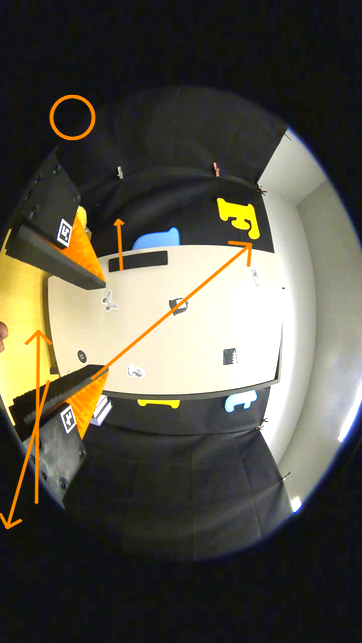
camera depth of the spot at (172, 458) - 0.759m
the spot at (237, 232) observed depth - 0.731m
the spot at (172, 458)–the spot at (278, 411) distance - 1.003m
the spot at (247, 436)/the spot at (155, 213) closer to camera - the spot at (155, 213)
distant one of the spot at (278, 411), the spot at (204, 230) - the spot at (278, 411)
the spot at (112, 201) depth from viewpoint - 0.681m
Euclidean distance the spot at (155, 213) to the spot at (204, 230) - 0.313m
